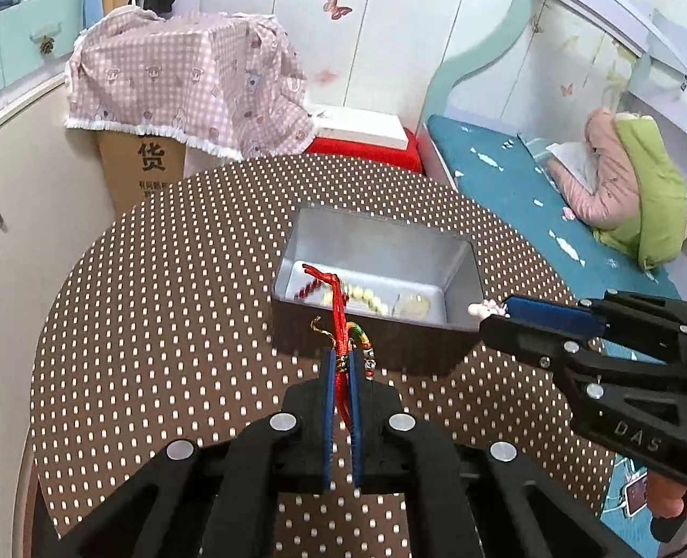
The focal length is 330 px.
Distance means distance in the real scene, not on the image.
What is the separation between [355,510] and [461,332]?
0.441 feet

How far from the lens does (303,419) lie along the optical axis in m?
0.084

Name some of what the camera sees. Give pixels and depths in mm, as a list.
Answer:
- carton (141, 165): 883 mm
- dotted worktop (152, 305): 244 mm

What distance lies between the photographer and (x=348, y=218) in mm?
255

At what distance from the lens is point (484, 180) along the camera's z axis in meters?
1.078

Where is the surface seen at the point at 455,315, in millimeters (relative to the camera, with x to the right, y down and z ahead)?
(96, 31, 269)

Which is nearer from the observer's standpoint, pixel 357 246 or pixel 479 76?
pixel 357 246

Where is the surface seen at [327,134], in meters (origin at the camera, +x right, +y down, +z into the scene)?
(-0.064, -0.587, 1.246)

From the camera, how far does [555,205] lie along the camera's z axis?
1.093 meters

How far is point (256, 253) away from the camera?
303 millimetres

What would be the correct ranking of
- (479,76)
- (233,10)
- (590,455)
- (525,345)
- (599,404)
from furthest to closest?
(479,76) → (233,10) → (590,455) → (525,345) → (599,404)

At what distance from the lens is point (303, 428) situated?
0.081 metres

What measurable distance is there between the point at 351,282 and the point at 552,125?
1.784m

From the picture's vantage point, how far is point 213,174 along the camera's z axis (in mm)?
378

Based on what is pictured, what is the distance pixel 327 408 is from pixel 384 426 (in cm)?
1.8

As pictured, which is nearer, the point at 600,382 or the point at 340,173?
the point at 600,382

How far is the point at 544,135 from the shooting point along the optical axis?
1.439m

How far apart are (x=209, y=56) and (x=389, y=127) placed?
88.5 centimetres
